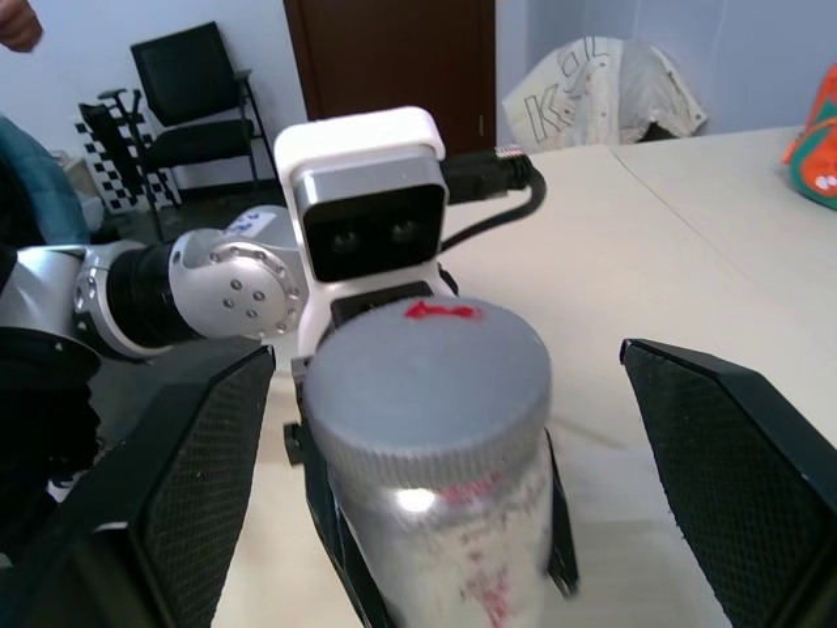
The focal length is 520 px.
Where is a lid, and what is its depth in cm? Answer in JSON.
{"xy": [425, 393], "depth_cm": 9.7}
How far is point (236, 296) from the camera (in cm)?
26.0
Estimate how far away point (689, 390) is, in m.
0.080
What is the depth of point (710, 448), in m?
0.074
